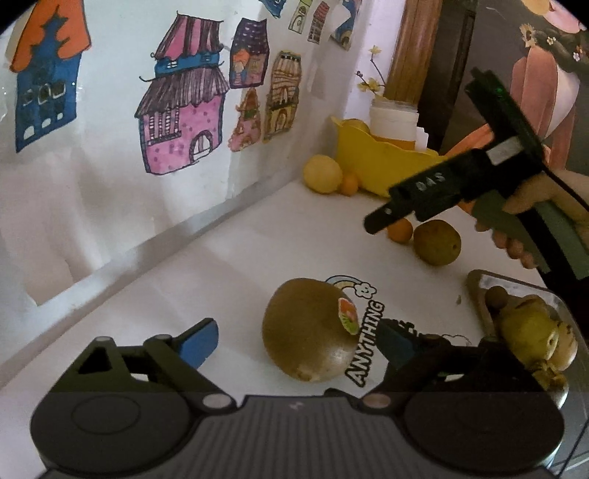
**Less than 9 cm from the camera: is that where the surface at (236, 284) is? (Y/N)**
N

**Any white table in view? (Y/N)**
Y

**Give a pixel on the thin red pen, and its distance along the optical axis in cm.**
no thin red pen in view

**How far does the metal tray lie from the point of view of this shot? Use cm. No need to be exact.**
approximately 25 cm

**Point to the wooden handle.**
not in view

